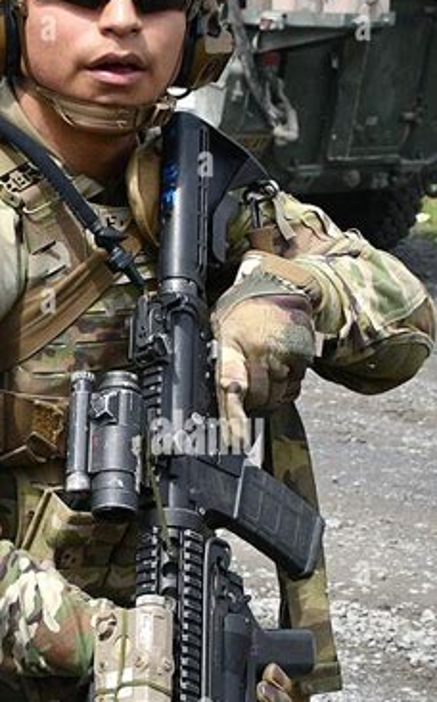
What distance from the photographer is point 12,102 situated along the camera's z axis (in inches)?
106

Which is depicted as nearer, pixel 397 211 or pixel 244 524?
pixel 244 524

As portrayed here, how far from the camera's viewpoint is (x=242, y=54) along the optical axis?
12.2 meters

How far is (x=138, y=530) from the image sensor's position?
2571 millimetres

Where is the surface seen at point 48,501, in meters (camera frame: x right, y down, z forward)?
(-0.21, 0.18, 2.57)

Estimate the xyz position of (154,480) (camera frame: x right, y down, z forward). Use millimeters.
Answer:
(-75, 151, 2456)

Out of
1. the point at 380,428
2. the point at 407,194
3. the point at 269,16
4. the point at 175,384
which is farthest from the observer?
the point at 407,194

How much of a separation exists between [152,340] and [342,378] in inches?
21.3

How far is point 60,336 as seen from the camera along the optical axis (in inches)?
102

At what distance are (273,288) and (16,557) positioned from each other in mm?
499

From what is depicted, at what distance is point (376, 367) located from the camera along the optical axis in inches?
115

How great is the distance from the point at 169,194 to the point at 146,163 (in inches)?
2.4

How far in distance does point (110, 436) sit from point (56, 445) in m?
0.14

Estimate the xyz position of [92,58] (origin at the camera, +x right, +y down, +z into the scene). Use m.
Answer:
(-0.15, -0.35, 2.55)

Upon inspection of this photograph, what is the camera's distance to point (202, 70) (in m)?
2.81

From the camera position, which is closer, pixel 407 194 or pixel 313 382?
pixel 313 382

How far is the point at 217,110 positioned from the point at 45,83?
9.79 meters

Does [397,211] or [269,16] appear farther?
[397,211]

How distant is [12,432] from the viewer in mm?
2570

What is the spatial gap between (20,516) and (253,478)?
0.30 metres

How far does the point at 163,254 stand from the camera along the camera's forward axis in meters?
2.65

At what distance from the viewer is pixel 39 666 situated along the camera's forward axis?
2.40m

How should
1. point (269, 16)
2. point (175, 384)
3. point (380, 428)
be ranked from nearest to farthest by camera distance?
point (175, 384), point (380, 428), point (269, 16)
